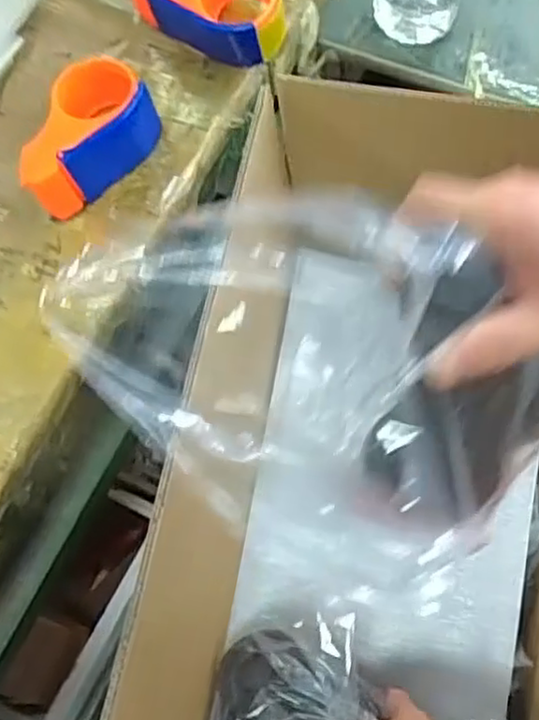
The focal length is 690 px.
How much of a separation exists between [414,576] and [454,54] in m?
0.637

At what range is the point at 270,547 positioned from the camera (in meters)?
0.662

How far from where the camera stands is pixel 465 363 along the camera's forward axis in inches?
10.49

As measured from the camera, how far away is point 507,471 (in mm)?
462

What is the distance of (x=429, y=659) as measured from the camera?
60.4 centimetres

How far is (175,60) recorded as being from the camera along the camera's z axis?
0.785m

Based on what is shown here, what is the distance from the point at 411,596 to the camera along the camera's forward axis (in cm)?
62.0

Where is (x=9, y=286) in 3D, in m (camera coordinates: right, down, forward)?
(-0.239, -0.065, 0.710)

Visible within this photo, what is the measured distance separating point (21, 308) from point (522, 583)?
1.760 feet

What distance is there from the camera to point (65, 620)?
118.9 cm

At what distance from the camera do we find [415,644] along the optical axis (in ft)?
1.994

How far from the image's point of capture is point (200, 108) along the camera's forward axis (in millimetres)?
756

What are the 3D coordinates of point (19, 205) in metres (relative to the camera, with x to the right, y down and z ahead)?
(-0.238, -0.146, 0.742)

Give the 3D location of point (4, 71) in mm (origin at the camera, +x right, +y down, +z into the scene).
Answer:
(-265, -293, 798)
